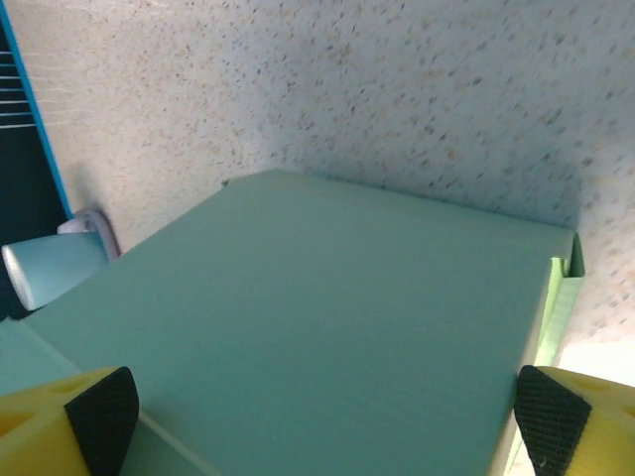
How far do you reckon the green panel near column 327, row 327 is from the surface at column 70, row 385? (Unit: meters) 0.063 meters
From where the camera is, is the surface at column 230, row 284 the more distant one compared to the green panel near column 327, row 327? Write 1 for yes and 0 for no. 1
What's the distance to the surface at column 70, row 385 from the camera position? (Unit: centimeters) 7.9 centimeters
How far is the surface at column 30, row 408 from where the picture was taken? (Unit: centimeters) 7.0 centimeters
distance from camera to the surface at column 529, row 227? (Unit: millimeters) 152 millimeters
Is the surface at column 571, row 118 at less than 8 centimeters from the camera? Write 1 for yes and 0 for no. 0
